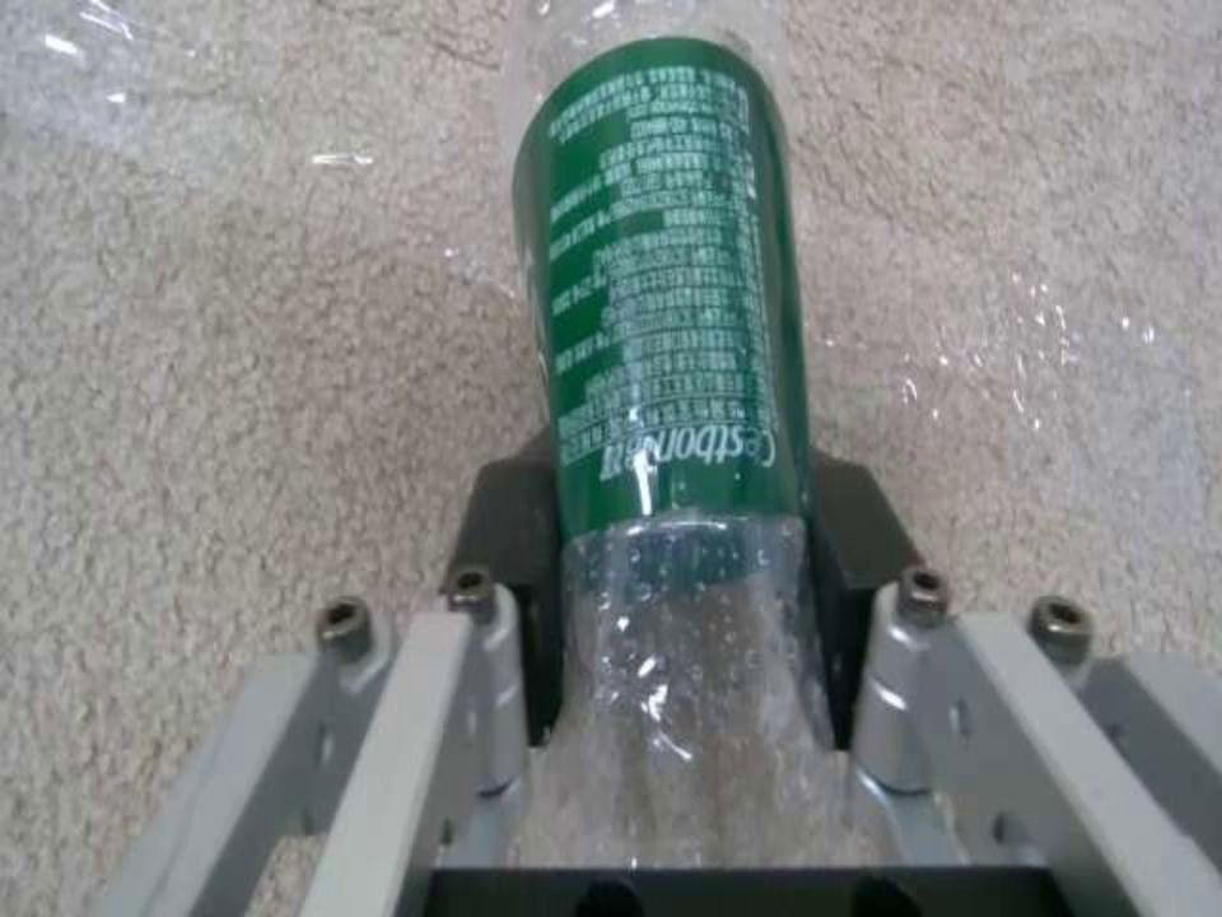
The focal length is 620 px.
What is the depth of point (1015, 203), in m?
0.177
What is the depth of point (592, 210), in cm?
10.5
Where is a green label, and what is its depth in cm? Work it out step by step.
Location: (651, 189)
Edges: (532, 298), (795, 269)
Size in pixels = √((795 - 532)² + (298 - 269)²) = 265 px
Actual size ≈ 4.8 cm
Distance from the camera = focal length · actual size / size in pixels = 620 · 4.8 / 265 = 11.2 cm
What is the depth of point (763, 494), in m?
0.099
